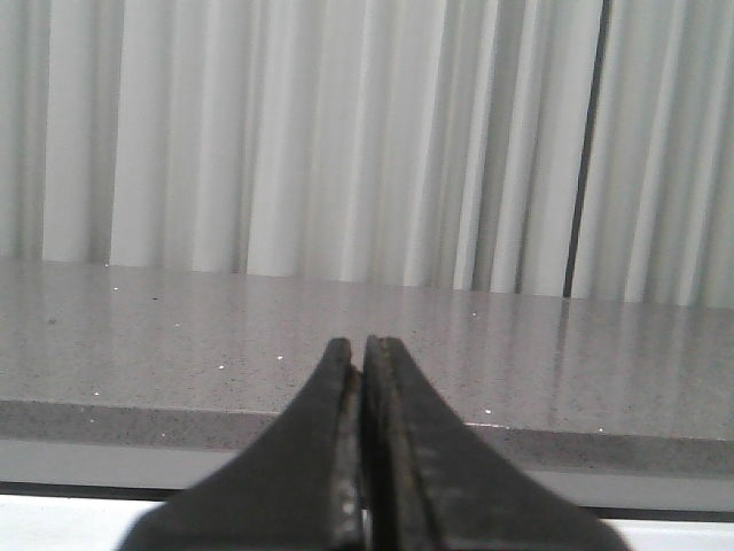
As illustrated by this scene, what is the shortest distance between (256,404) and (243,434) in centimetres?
3.0

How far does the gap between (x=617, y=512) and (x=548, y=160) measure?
762 millimetres

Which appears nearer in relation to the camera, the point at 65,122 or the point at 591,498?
the point at 591,498

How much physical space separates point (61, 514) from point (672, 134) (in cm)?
123.6

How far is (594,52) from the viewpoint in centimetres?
114.8

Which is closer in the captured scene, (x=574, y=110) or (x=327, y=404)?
(x=327, y=404)

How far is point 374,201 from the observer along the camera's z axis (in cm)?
118.7

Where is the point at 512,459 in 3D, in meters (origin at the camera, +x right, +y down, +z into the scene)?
(0.144, 0.210, 0.566)

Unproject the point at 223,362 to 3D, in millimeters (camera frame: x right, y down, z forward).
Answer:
(-174, 134, 676)

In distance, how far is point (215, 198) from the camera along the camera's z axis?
1.164 meters

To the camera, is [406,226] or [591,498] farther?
[406,226]

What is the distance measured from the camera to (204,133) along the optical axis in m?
1.130

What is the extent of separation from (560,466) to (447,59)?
83.5 cm

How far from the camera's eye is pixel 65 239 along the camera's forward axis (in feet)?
3.826

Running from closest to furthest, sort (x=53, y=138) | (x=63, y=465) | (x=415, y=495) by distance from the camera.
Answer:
(x=415, y=495) → (x=63, y=465) → (x=53, y=138)

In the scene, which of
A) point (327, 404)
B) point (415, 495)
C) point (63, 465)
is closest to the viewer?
point (415, 495)

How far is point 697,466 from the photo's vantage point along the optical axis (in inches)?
22.56

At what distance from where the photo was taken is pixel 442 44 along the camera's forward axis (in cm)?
111.6

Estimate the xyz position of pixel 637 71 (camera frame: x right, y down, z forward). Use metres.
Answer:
(0.551, -0.365, 1.161)

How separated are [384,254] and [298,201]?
21.6 cm

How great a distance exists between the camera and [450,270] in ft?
3.999

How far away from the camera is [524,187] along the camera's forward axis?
1.191 metres

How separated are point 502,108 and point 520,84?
0.186ft
